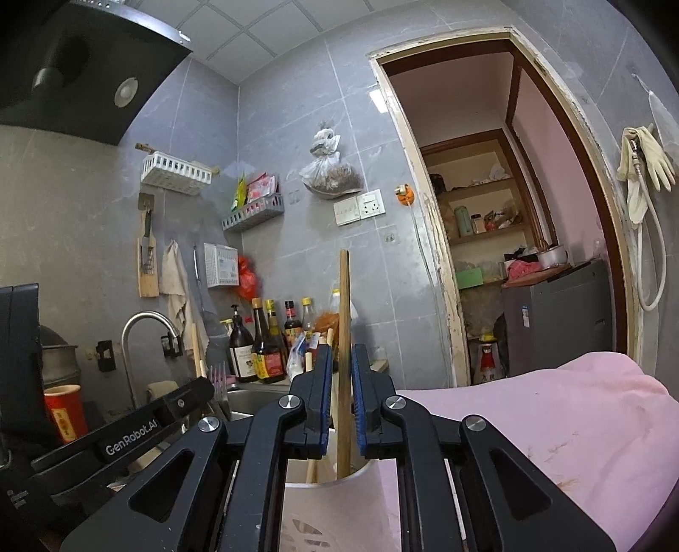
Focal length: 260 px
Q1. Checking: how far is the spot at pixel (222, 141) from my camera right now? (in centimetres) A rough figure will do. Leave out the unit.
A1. 103

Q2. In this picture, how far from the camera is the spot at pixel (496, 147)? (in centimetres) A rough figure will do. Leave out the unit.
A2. 168

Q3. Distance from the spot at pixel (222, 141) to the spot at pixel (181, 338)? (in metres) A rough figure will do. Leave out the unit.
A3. 0.91

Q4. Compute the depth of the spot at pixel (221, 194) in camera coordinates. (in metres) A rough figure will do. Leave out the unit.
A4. 0.99

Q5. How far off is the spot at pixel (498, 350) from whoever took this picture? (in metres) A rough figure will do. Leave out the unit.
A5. 1.47

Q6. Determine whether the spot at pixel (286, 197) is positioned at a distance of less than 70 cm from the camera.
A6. No

